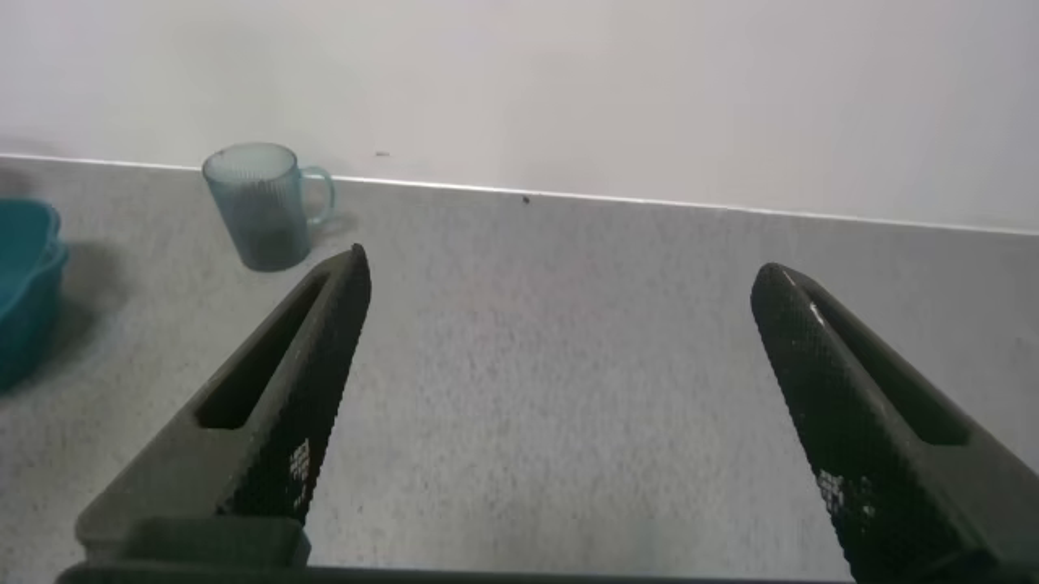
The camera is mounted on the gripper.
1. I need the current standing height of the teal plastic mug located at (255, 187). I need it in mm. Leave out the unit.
108
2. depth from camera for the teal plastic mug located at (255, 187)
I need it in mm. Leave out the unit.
483
